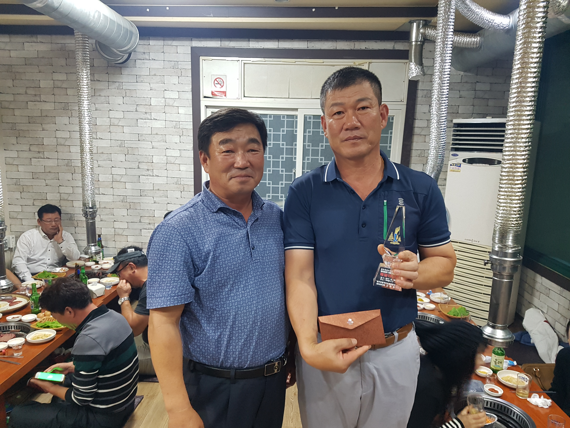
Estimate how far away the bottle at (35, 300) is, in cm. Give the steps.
Edge pixels: (33, 283), (36, 314)
Actual size ~ 21.9 cm
Size in pixels = sqrt((36 - 33)**2 + (314 - 283)**2) = 31 px
Focal length ~ 430 px
Depth = focal length * actual size / size in pixels = 430 * 21.9 / 31 = 303.8 cm
